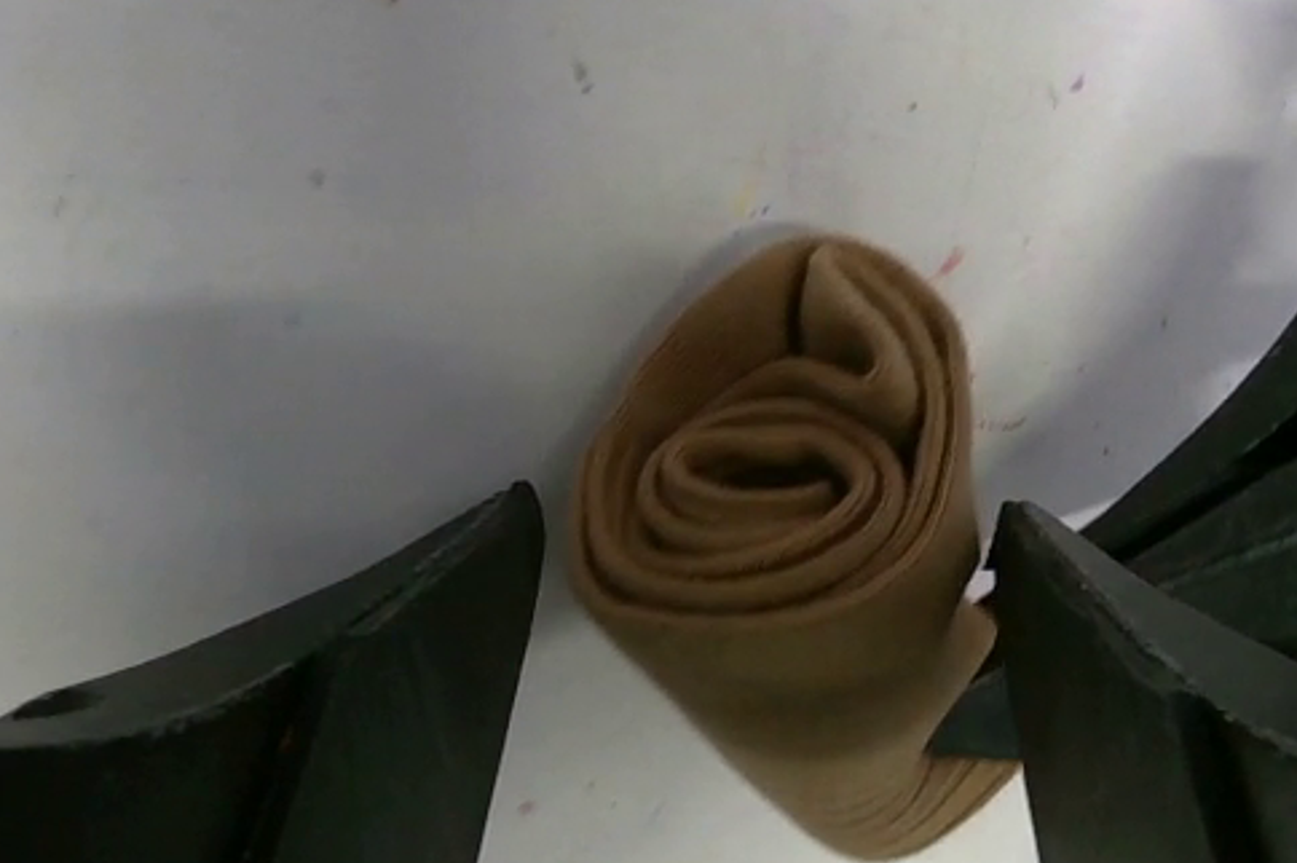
Q1. What does the tan-brown fabric sock measure across?
(1) 4.8 inches
(2) 2.3 inches
A1. (2) 2.3 inches

Q2. Can you tell how far the tan-brown fabric sock is from the camera?
(1) 8.5 inches
(2) 3.9 inches
(3) 5.8 inches
A2. (3) 5.8 inches

Q3. length the tan-brown fabric sock please
(1) 16.9 inches
(2) 3.6 inches
(3) 7.8 inches
(4) 36.7 inches
A3. (2) 3.6 inches

